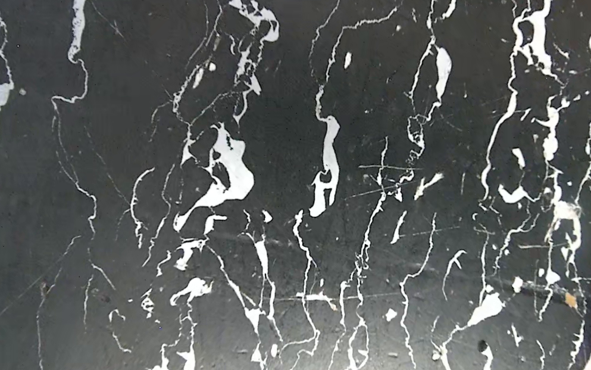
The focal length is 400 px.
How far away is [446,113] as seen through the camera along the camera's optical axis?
8.63 inches

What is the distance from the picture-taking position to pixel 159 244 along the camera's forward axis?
22.6 cm

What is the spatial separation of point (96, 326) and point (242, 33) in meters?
0.17

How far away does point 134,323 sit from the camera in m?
0.23

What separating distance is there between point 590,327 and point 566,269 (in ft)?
0.11

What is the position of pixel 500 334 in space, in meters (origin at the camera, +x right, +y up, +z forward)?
(0.118, -0.080, 0.212)

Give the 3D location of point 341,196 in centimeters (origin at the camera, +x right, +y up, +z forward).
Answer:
(2.7, -0.6, 22.1)

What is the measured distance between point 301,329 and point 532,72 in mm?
191

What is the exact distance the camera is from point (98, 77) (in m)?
0.23

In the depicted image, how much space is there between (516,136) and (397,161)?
0.07 m

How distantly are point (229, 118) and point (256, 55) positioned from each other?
36 mm

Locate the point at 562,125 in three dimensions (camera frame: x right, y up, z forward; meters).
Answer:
(0.156, 0.032, 0.214)

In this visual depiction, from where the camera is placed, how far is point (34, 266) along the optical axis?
0.23 m

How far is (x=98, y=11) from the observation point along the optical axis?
0.766 feet

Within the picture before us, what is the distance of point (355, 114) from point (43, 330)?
19.8 cm

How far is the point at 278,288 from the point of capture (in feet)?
0.73

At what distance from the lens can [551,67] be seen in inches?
8.51

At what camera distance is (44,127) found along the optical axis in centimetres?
23.3
